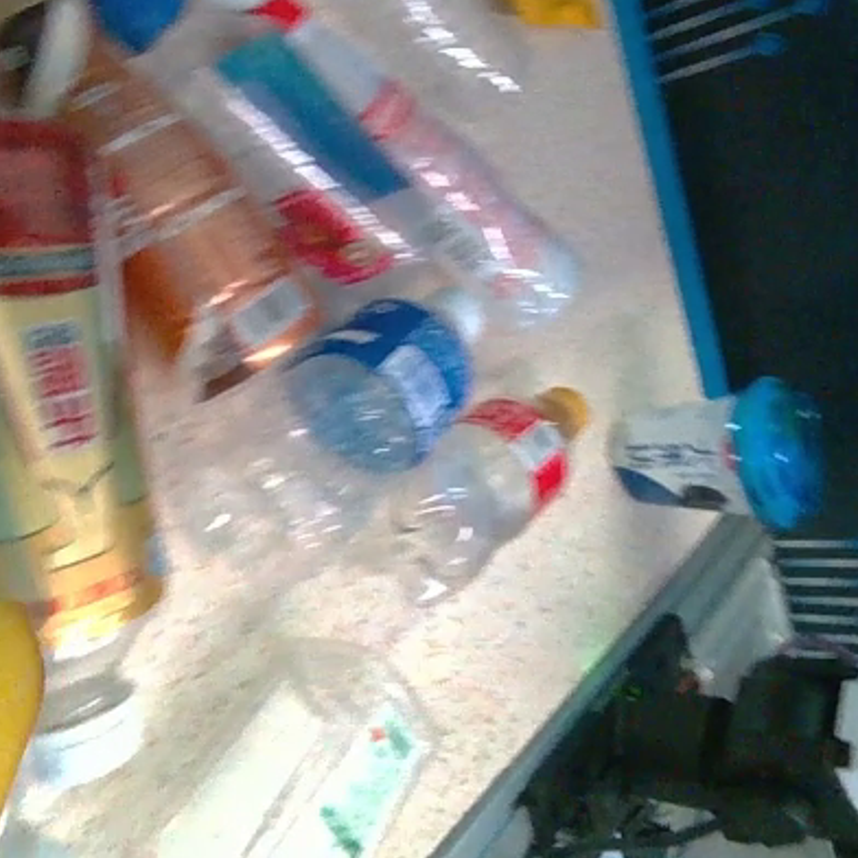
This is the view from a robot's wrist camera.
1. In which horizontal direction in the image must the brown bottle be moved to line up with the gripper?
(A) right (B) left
(A)
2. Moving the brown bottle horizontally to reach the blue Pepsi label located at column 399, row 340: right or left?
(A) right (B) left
(A)
